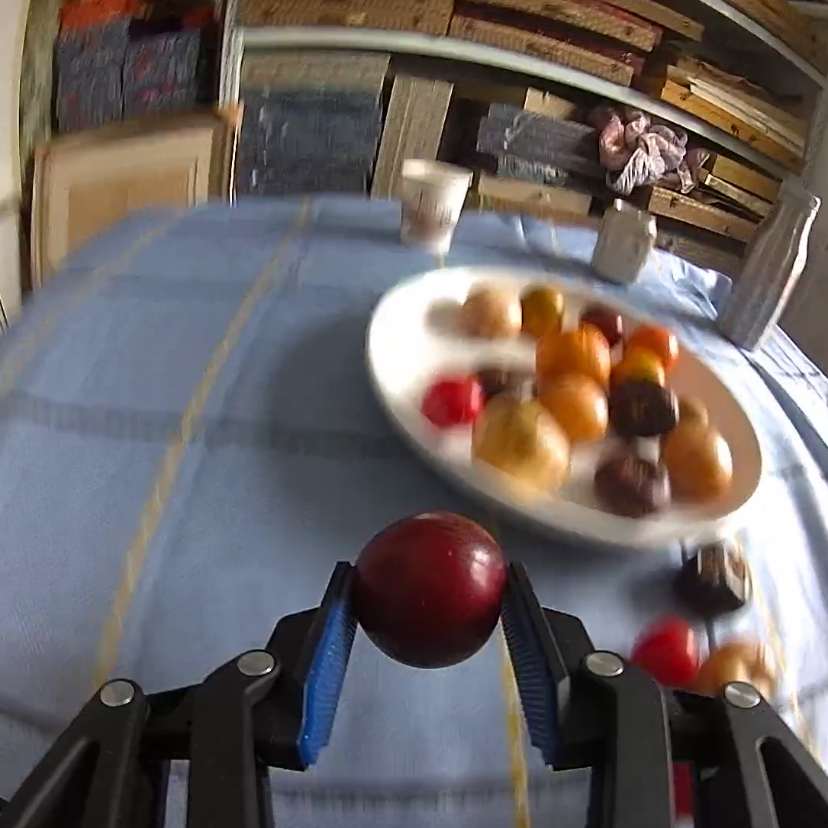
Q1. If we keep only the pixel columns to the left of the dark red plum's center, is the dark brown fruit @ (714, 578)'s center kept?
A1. No.

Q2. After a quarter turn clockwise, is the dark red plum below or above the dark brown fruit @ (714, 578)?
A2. Above.

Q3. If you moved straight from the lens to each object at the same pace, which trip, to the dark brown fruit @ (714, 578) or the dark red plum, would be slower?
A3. The dark brown fruit.

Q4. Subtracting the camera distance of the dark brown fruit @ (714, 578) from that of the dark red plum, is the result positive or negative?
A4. Negative.

